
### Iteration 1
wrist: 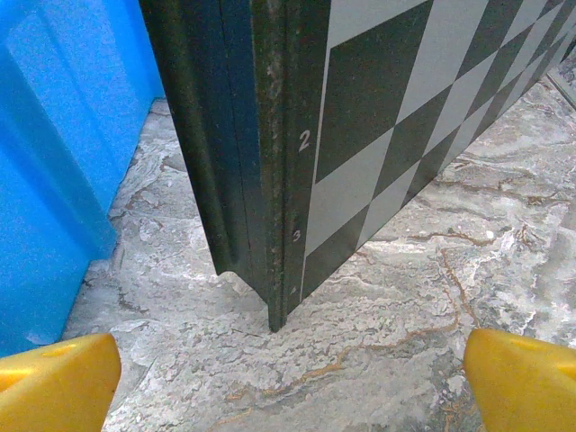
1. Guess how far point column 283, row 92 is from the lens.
Close to 6.4 cm.
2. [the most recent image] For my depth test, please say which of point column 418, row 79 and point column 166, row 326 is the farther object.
Point column 166, row 326.
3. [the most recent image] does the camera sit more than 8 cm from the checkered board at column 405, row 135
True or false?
True

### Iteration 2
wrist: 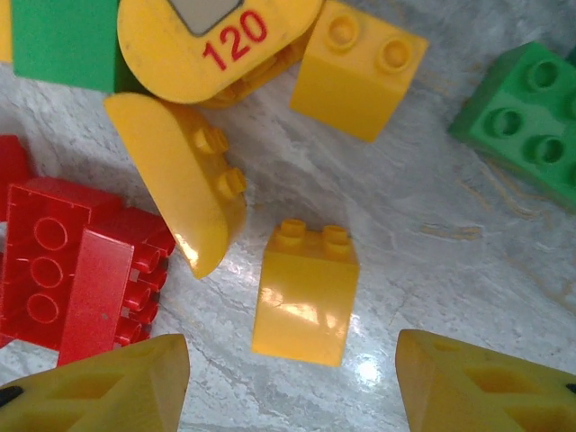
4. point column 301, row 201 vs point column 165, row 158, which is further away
Point column 301, row 201 is further away.

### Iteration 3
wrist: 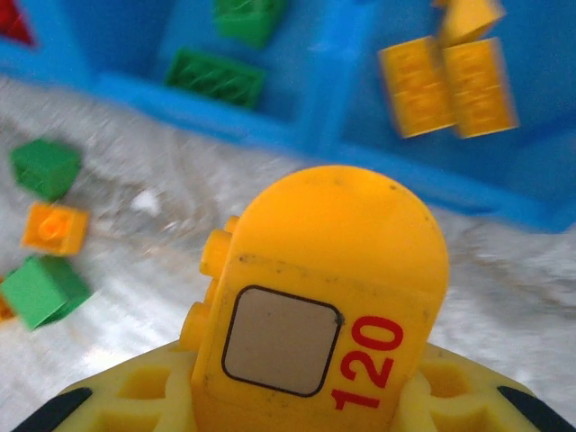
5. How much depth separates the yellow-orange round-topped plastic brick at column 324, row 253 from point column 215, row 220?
19.9 cm.
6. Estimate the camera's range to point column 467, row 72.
Point column 467, row 72 sits about 23.8 cm away.
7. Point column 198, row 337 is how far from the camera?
7.5 cm, roughly.
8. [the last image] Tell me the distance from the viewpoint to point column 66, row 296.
Close to 23.5 cm.
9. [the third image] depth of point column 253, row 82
Around 24.9 cm.
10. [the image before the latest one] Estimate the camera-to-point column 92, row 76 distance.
The camera is 10.4 cm from point column 92, row 76.
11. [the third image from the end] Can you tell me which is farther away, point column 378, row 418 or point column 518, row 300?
The more distant is point column 518, row 300.
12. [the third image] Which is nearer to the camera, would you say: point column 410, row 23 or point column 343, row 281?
Going with point column 343, row 281.
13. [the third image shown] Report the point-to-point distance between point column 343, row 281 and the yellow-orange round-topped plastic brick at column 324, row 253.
Roughly 0.6 cm in a straight line.
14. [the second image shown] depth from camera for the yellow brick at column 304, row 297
Approximately 11.4 cm.
